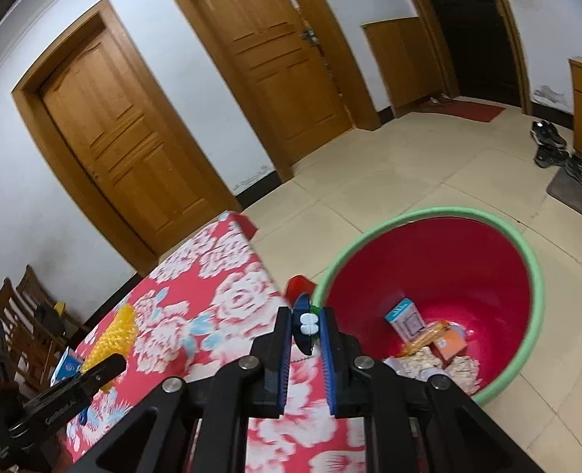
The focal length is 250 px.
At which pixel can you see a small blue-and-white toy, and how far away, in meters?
(305, 327), 0.108 meters

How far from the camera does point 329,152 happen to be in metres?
1.942

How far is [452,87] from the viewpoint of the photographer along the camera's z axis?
179.1 cm

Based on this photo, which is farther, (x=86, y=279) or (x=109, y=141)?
(x=86, y=279)

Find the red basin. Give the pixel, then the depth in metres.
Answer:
[488, 261], 0.242 metres

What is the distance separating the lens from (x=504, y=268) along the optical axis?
21.1 cm

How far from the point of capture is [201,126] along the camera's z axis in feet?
4.886

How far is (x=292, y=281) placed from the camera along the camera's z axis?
1.270 feet

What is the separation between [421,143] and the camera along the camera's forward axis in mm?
1443

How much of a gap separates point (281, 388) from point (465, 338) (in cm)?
42.1

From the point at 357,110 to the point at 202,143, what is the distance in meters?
1.312

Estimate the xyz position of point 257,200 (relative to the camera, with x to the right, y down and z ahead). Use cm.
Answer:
(-25.1, -27.1, 187.0)

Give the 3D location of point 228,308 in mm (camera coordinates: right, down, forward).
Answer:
(-75, 86, 289)

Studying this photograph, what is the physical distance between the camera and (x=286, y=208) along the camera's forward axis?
5.209ft

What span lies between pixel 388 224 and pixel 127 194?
2.034 metres

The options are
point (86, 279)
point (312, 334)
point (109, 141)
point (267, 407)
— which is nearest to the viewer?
point (267, 407)

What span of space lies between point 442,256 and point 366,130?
6.414 feet

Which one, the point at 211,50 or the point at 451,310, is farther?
the point at 211,50

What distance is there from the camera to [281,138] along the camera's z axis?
6.373 feet
